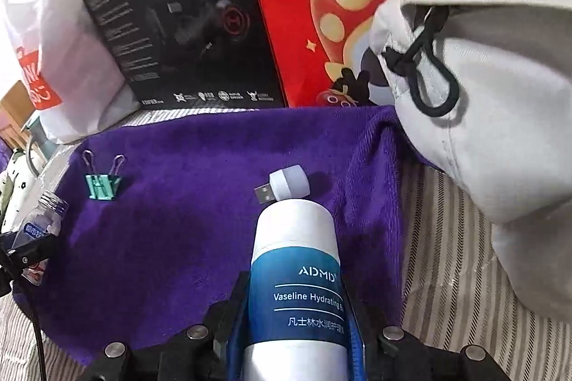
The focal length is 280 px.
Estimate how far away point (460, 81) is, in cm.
8.2
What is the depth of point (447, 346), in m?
0.126
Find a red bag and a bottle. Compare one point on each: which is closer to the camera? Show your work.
Red bag: pixel (316, 27), depth ≈ 15.4 cm
Bottle: pixel (296, 351), depth ≈ 7.1 cm
Comparison: 7.1 < 15.4
Closer: bottle
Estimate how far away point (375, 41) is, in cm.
12.7
